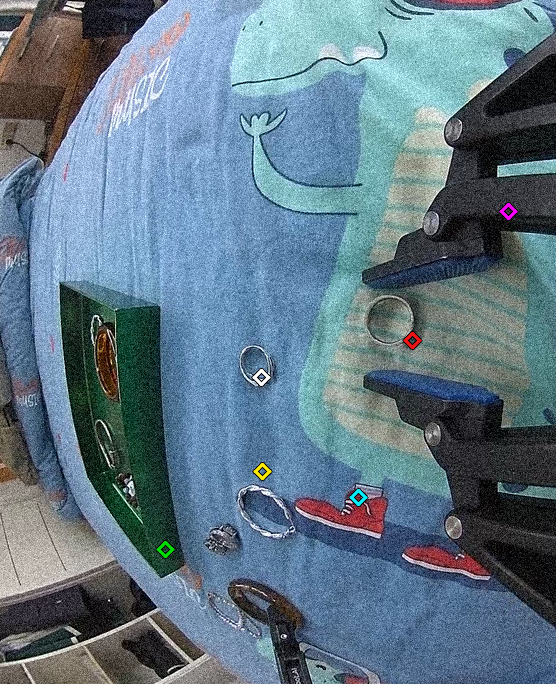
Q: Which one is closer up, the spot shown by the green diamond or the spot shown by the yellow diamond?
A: the spot shown by the yellow diamond
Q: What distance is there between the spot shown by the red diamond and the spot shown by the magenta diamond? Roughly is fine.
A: 7cm
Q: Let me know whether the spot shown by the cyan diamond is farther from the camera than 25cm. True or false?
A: false
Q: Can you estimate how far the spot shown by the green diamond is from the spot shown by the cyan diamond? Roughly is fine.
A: 25cm
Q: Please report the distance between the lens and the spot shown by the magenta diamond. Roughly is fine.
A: 5cm
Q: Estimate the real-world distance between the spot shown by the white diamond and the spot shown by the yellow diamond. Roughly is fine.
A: 6cm
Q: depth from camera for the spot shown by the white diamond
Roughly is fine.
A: 15cm
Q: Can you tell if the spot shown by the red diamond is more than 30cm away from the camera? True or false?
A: false
